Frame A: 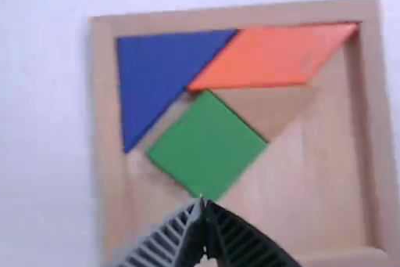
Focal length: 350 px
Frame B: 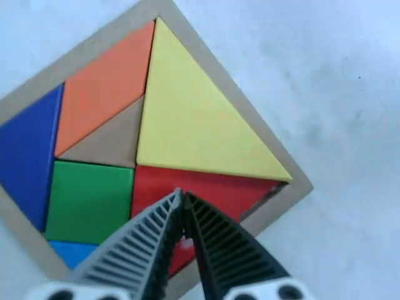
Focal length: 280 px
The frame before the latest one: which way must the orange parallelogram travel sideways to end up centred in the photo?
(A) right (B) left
B
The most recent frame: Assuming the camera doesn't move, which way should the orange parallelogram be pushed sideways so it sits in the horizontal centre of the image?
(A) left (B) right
B
